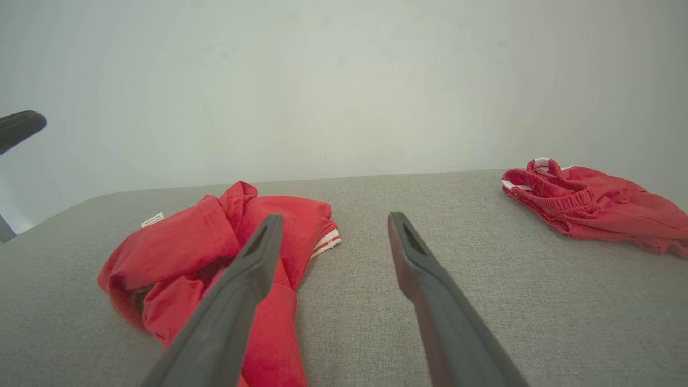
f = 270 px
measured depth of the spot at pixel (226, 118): 25.1 in
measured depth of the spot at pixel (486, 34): 19.3 in
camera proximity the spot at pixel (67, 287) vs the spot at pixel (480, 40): The spot at pixel (67, 287)
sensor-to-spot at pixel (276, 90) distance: 23.3 in
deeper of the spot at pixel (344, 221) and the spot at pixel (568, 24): The spot at pixel (568, 24)
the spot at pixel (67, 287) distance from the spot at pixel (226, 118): 18.6 in
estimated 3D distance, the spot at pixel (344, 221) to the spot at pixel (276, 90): 16.2 in
